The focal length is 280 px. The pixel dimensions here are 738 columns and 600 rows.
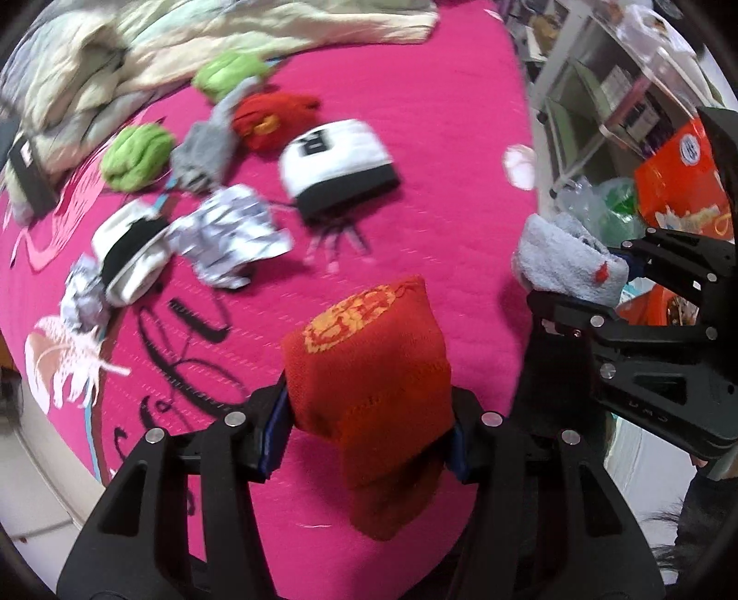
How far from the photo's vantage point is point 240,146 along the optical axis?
20.7 cm

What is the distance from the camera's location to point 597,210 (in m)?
0.535

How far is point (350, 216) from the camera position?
19.2cm

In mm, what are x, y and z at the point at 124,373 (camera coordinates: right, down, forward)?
(-193, 64, 165)

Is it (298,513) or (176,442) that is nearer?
(176,442)

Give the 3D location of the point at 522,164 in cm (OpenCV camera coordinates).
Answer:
(16.0, -12.9, 22.8)

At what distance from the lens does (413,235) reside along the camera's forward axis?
19.3 cm

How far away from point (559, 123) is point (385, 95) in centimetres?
94.0

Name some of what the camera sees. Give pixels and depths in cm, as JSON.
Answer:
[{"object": "pink bed", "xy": [438, 138], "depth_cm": 21.8}, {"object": "grey sock", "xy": [562, 258], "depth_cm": 10.6}, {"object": "rolled red sock", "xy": [369, 369], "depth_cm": 7.8}]

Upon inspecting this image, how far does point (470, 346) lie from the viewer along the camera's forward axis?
0.179m

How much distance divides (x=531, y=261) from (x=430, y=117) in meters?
0.183

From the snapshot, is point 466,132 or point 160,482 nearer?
point 160,482

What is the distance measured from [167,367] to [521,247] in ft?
0.781

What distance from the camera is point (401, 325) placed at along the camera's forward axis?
3.33 inches

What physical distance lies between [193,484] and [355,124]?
0.931 ft

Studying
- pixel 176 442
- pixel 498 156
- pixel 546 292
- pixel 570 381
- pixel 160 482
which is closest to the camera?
pixel 160 482

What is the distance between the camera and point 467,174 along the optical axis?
0.691 ft

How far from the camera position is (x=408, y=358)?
80 millimetres
